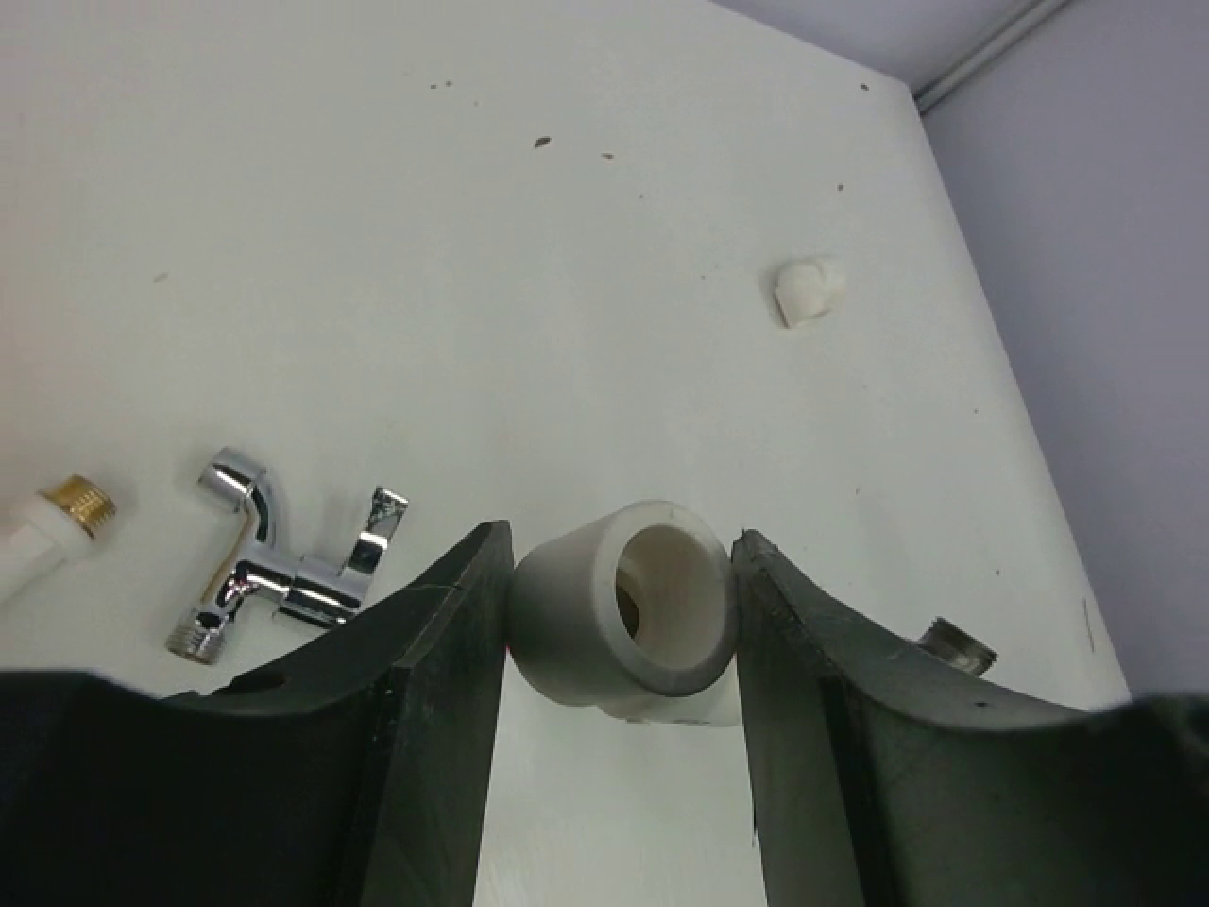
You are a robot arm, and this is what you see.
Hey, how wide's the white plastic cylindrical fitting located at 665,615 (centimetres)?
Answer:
4.0 cm.
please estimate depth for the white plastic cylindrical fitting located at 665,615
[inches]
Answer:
5.4 in.
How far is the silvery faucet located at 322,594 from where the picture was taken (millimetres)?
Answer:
294 mm.
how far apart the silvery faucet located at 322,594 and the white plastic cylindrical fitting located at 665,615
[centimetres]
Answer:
20.3 cm.
